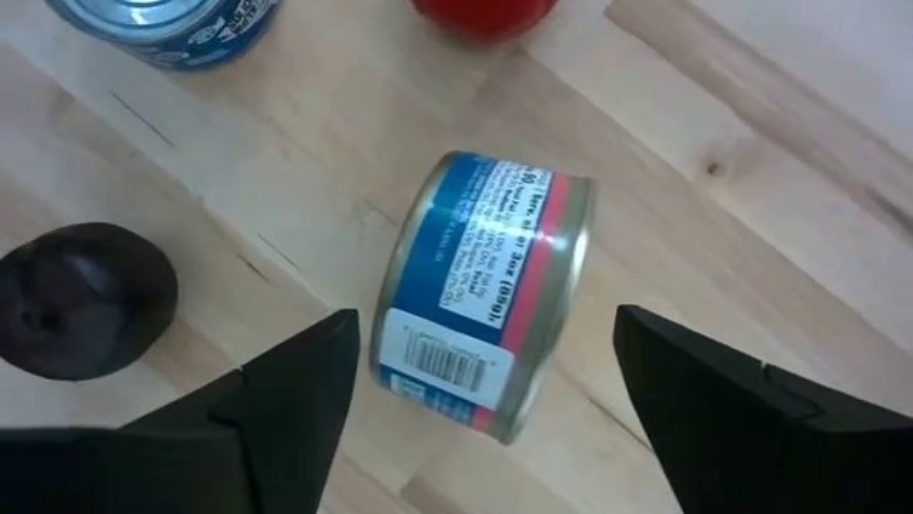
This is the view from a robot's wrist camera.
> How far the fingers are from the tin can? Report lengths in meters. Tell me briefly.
I estimate 0.011 m.
